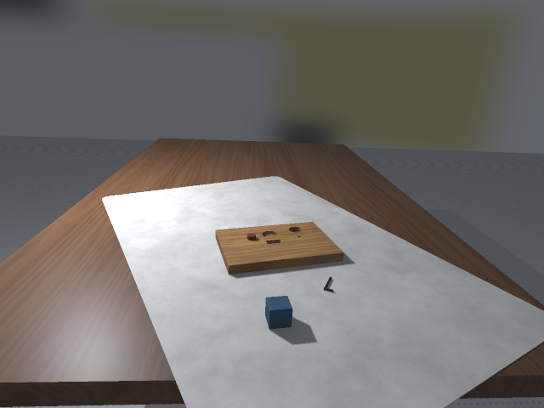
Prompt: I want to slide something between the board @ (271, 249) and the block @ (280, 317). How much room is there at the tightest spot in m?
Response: 0.096m

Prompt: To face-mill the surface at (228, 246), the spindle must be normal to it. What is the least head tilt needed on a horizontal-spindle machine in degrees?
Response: 90 deg

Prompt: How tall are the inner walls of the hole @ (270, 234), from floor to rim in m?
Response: 0.005m

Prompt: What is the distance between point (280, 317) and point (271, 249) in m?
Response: 0.160m

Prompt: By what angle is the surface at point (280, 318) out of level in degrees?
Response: 90 deg

